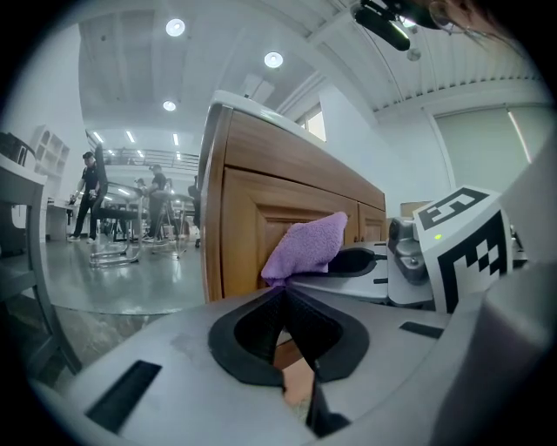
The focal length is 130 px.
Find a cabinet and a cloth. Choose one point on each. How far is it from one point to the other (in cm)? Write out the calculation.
Cabinet: at (251, 210), depth ≈ 13.0 cm
Cloth: at (307, 247), depth ≈ 11.9 cm
Gap across the image ≈ 6.4 cm
Depth gap = 13.0 - 11.9 = 1.1 cm
Distance = sqrt(gap across the image^2 + depth gap^2) = sqrt(6.4^2 + 1.1^2) = 6.5 cm
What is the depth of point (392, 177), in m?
1.792
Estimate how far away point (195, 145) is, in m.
4.642
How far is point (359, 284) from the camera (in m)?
0.090
